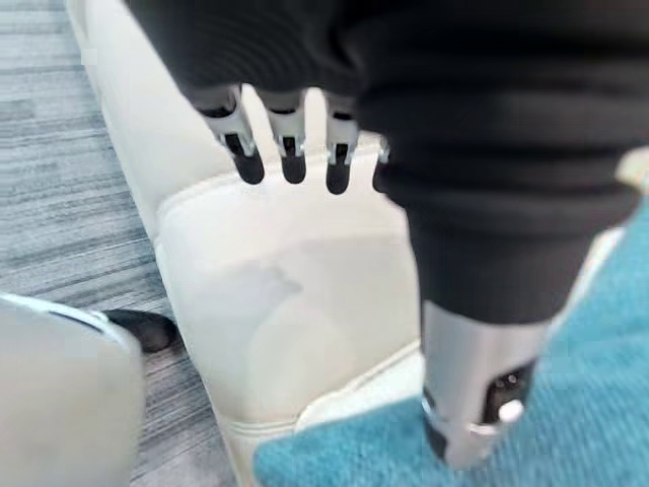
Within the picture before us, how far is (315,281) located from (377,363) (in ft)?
0.24

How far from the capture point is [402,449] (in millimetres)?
95

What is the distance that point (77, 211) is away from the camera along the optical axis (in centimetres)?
51.4

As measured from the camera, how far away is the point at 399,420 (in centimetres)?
9.8

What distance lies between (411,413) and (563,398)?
0.198ft

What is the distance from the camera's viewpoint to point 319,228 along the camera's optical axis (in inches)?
8.59

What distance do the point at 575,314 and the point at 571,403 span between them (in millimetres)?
79

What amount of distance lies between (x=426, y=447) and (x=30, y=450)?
0.676 feet

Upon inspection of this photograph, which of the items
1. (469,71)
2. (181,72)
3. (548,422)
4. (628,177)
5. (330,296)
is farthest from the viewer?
(628,177)

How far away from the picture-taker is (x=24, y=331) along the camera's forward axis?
0.18 m

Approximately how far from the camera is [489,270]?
0.05 metres

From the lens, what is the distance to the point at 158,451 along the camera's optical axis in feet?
1.62

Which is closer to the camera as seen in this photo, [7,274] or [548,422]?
[548,422]

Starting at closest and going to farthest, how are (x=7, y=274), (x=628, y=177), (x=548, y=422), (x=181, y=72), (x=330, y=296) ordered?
(x=181, y=72)
(x=548, y=422)
(x=330, y=296)
(x=628, y=177)
(x=7, y=274)

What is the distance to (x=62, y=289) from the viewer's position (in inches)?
19.23

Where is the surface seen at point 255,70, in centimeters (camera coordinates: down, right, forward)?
(-3.8, -1.6, 6.3)

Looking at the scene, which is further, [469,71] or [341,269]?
[341,269]

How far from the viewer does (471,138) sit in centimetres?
4.5

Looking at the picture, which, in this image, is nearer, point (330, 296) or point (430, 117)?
point (430, 117)

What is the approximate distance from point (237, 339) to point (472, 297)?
20.0 cm

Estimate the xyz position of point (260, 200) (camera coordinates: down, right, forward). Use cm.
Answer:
(-3.7, -5.2, 21.7)

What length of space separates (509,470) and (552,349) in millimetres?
67

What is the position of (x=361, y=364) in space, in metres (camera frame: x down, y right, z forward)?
(0.078, 0.020, 0.213)
